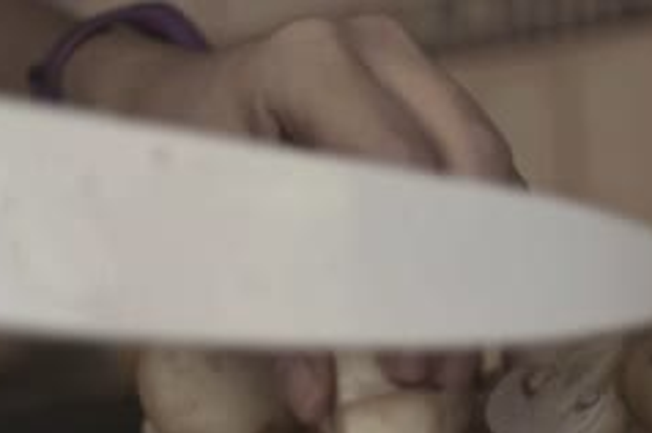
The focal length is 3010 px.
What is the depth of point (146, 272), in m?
0.59
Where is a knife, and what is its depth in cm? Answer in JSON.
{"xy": [149, 226], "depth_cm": 59.7}
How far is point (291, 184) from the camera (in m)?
0.60
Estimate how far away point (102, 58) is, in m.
0.84
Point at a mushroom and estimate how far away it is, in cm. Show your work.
Location: (212, 406)
Edge pixels: (138, 385), (294, 428)
Apparent size = √((294 - 138)² + (428 - 385)²) = 162 px
Actual size ≈ 4.1 cm
Distance from the camera = focal length · actual size / apparent size = 3010 · 4.1 / 162 = 76.2 cm
